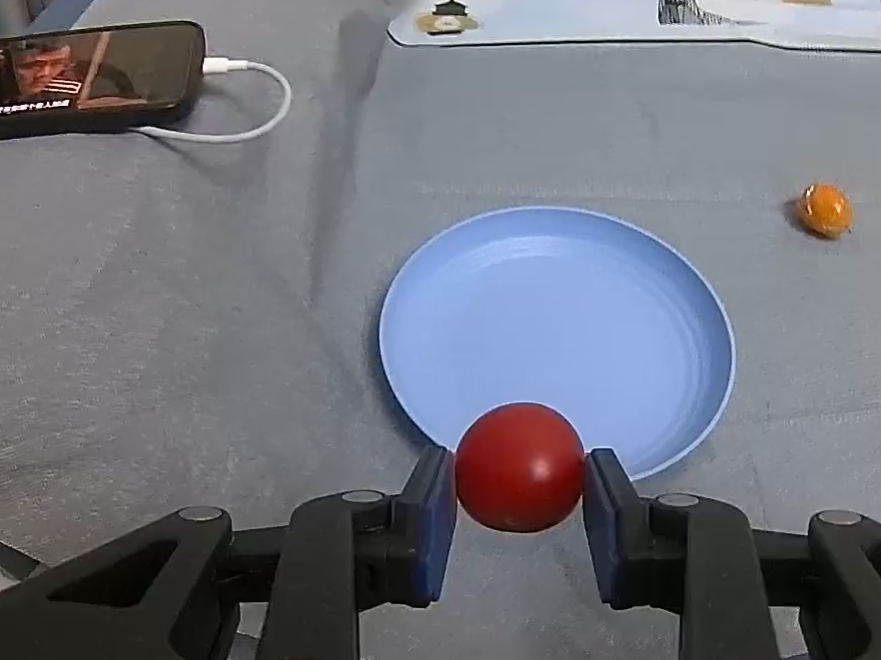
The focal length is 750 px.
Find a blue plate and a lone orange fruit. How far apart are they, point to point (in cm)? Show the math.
Blue plate: at (445, 269), depth: about 45.4 cm
Lone orange fruit: at (827, 211), depth: about 51.1 cm
Gap across the image: about 27.3 cm
Depth gap = 51.1 - 45.4 = 5.7 cm
Total distance = sqrt(gap across the image^2 + depth gap^2) = sqrt(27.3^2 + 5.7^2) = 27.9 cm
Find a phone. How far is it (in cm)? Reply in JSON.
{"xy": [56, 84], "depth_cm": 30.2}
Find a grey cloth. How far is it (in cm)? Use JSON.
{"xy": [196, 269], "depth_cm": 31.3}
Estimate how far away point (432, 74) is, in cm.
62.2
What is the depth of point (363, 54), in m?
0.532
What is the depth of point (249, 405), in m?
0.312
